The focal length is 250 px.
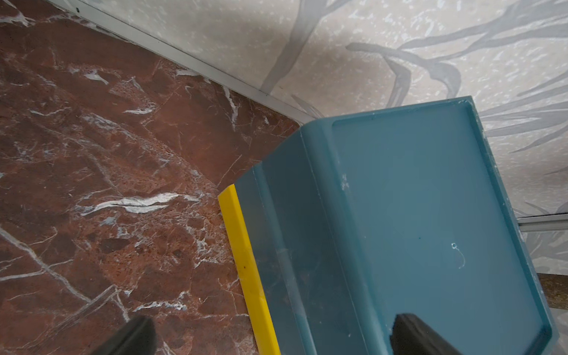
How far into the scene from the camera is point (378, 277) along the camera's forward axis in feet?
0.448

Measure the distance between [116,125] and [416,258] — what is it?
33.4cm

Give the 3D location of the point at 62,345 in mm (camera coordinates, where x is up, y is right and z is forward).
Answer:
(-153, -216, 226)

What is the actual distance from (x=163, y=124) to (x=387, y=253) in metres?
0.299

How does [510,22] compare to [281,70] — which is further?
[281,70]

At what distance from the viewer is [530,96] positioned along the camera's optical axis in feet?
1.199

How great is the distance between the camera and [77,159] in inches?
10.54

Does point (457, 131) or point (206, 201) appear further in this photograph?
point (206, 201)

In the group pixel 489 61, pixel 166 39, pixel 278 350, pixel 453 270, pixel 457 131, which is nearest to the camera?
pixel 453 270

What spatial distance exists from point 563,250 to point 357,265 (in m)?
0.871

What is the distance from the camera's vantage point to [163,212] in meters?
0.296

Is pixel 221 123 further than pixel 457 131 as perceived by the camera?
Yes

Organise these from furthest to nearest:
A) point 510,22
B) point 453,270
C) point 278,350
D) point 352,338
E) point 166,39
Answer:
point 166,39
point 510,22
point 278,350
point 453,270
point 352,338

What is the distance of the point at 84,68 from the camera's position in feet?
0.961

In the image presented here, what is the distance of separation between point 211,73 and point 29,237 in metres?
0.287

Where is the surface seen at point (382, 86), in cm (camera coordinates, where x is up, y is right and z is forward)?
(12.7, 14.6, 38.5)

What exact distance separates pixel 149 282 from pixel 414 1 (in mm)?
408

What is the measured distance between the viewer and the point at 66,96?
0.277 m

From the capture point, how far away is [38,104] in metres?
0.263

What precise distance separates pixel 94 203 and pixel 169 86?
168mm

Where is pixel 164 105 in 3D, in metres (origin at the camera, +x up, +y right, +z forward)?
(0.089, -0.159, 0.327)

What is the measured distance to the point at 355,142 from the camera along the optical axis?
0.153m

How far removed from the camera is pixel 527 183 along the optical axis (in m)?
0.572
